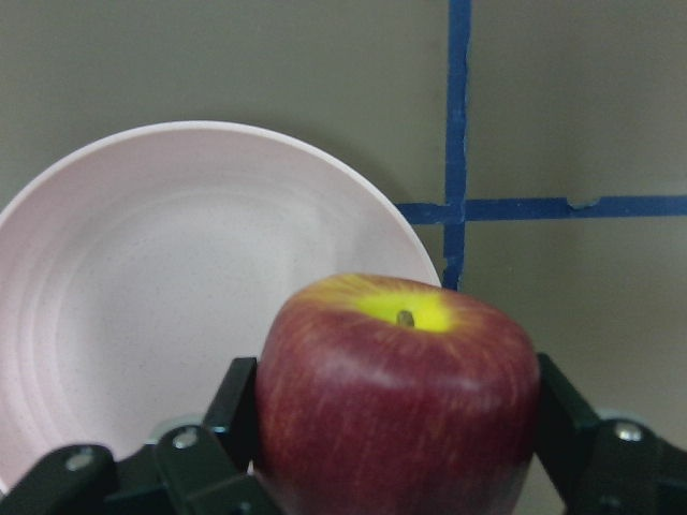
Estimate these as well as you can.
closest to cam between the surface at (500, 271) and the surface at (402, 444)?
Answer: the surface at (402, 444)
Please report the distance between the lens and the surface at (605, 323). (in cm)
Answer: approx. 24.6 cm
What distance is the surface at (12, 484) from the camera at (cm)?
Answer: approx. 20.3 cm
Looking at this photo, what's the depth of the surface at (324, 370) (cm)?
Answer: approx. 10.7 cm
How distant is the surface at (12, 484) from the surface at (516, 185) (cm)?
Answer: approx. 24.9 cm
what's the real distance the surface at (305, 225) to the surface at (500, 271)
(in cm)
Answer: approx. 9.4 cm
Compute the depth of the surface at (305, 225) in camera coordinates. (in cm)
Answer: approx. 21.5 cm
